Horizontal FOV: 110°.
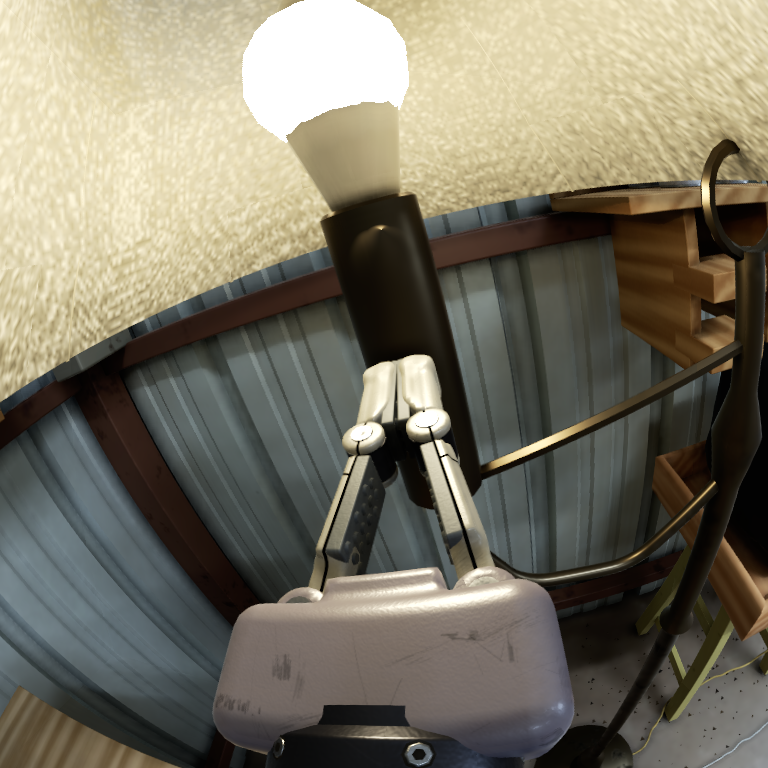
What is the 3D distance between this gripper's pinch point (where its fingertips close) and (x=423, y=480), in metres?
0.062

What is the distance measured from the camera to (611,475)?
32.16 inches

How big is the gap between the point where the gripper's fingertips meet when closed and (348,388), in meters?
0.648

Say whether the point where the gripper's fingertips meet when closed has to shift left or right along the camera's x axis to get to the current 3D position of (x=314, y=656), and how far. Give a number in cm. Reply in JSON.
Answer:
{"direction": "left", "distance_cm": 1.6}

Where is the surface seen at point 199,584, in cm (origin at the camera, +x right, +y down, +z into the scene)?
(-53.0, 57.6, 96.0)

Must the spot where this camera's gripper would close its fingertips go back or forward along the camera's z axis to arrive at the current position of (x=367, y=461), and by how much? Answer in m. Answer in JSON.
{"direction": "back", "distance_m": 0.031}

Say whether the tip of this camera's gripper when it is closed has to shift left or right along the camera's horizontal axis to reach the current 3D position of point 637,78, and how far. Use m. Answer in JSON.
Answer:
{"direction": "right", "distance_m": 0.119}

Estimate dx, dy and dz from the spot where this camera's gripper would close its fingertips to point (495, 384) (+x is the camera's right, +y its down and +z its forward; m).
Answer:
(0.208, -0.005, 0.616)

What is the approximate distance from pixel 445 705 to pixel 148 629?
1084 mm

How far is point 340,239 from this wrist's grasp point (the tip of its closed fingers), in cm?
6.3

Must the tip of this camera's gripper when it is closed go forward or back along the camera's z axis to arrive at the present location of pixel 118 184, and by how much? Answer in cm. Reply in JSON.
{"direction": "forward", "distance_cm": 4.2}

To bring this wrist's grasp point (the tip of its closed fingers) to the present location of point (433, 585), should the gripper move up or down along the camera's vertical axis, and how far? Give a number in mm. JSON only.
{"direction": "down", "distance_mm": 26}

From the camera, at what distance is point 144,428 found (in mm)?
846

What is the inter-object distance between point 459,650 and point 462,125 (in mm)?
292

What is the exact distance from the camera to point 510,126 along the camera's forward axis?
0.220 metres

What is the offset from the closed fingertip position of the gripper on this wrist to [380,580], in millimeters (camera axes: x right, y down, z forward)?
(-7, 27, -68)

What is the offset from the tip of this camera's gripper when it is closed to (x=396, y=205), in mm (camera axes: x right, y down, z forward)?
(-2, -70, 3)

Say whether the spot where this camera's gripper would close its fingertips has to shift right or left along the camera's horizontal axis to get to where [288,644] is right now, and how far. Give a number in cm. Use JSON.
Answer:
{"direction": "left", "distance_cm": 2.1}

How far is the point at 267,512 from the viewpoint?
3.065ft

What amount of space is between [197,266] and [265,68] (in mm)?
193
